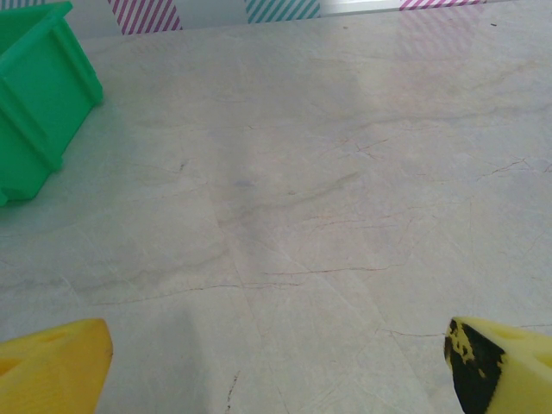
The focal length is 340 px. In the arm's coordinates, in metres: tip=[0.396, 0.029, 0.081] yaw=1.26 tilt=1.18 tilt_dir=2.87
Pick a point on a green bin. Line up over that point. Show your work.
Green bin: pixel (34, 95)
Where the gripper would land: (296, 396)
Offset right in the picture: about -0.178 m
Offset up in the picture: about 0.191 m
Picture right, in the arm's axes = (cos(yaw), sin(yaw)) = (cos(1.26), sin(1.26)) = (0.306, 0.952)
Picture up, in the arm's axes = (-sin(yaw), cos(yaw)) = (-0.952, 0.306)
Move = offset right * picture right + offset up * picture up = -0.178 * (0.306, 0.952) + 0.191 * (-0.952, 0.306) = (-0.236, -0.111) m
Target = tip + move = (0.396, 0.029) + (-0.236, -0.111) = (0.160, -0.082) m
Length of the move = sqrt((-0.236)^2 + (-0.111)^2) = 0.261 m
Lined up before the move (within 0.02 m)? 0.261 >= 0.02, so no
